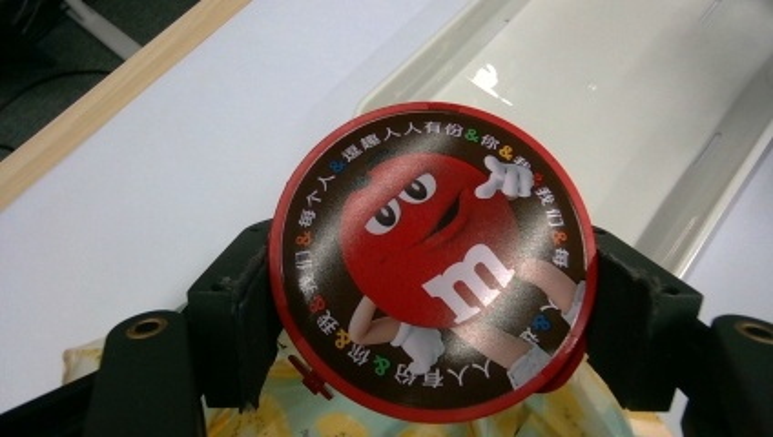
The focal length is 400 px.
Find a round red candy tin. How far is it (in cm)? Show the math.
Location: (432, 250)
Edges: (270, 262), (593, 262)
Span in pixels = 593 - 270 = 323 px
Real span ~ 6.4 cm
Depth = focal length * real span / span in pixels = 400 * 6.4 / 323 = 7.9 cm
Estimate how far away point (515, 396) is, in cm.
7.2
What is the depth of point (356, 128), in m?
0.083
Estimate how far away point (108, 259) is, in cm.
27.6
